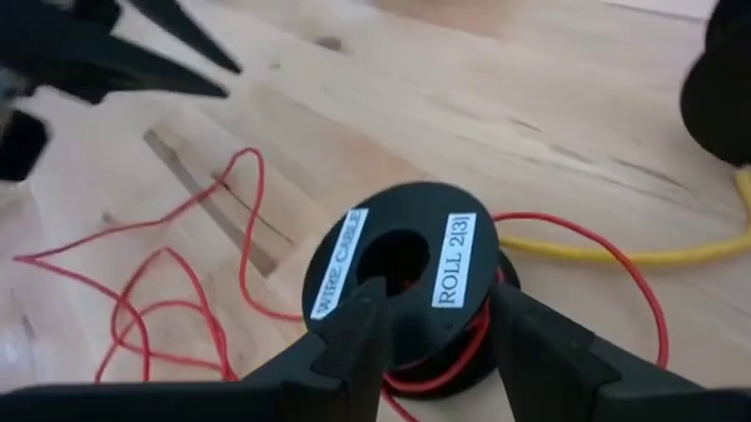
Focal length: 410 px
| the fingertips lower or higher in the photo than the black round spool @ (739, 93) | lower |
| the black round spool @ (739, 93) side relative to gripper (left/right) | right |
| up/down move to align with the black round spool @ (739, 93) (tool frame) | up: 0.05 m |
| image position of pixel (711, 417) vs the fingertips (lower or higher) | lower |
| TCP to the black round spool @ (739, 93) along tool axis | 0.03 m |
